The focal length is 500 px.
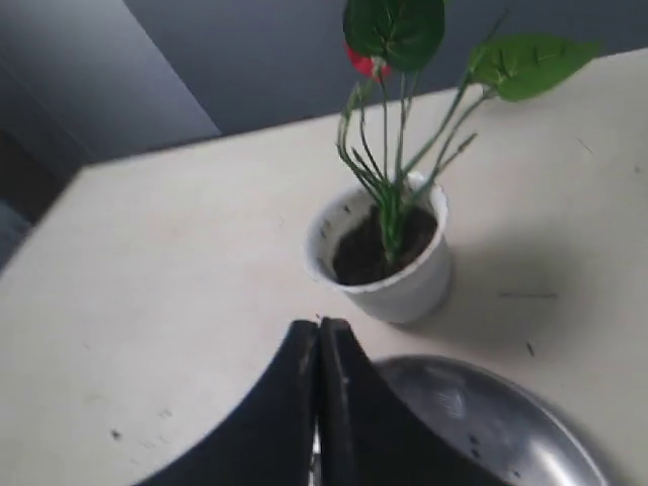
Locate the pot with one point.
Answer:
(390, 272)

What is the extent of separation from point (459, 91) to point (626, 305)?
0.190 metres

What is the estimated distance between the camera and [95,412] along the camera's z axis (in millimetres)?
534

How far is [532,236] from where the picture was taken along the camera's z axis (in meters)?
0.426

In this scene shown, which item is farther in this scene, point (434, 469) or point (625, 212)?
point (625, 212)

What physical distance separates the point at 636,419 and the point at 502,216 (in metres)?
0.198

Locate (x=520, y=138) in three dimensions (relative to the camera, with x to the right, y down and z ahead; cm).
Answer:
(20.2, -8.6, 51.2)

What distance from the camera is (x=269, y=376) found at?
0.089 m

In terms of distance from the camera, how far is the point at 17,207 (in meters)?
1.614

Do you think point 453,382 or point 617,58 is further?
point 617,58

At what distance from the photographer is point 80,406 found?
1.813ft

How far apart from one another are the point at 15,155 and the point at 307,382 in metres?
1.856

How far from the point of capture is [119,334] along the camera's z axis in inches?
23.90

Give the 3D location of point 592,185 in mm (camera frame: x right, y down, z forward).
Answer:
(232, -31, 433)

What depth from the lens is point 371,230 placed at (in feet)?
1.447

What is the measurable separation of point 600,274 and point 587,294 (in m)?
0.019

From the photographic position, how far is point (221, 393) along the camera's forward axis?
0.471 m

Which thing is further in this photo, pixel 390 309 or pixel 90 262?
pixel 90 262
